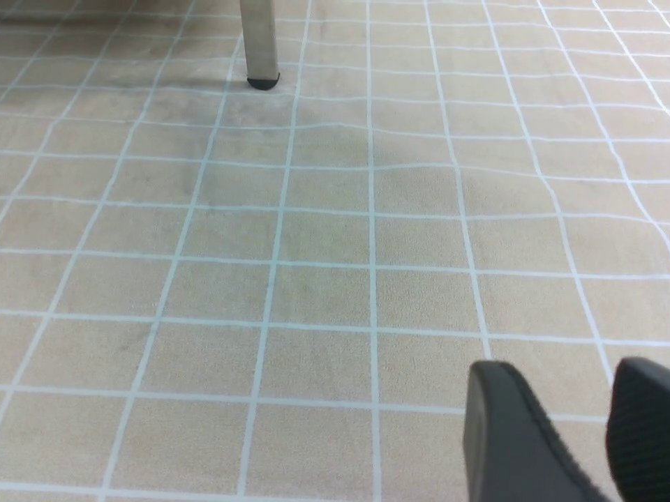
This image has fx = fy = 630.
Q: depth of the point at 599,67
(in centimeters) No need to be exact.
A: Close to 49cm.
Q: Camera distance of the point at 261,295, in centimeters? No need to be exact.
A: Roughly 31cm from the viewpoint.
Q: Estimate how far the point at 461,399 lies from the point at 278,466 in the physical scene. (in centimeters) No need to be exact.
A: 8cm or so.
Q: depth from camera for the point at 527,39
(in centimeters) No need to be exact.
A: 53cm or so.
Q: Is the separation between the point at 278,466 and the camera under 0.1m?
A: Nope
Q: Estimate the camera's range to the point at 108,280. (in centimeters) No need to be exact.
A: About 32cm from the camera.
